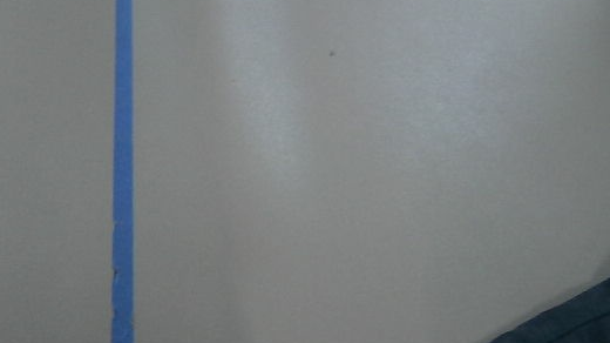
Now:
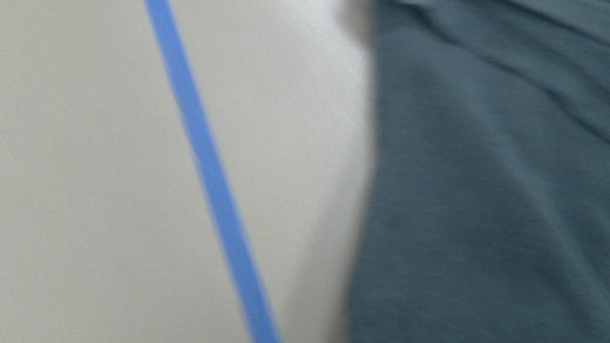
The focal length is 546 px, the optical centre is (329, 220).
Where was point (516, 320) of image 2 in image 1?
out of view
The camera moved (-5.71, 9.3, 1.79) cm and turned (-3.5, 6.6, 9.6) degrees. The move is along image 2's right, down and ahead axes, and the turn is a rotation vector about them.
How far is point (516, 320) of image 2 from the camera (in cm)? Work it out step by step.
In image 1: out of view, so can't triangulate
Estimated depth: about 20.8 cm
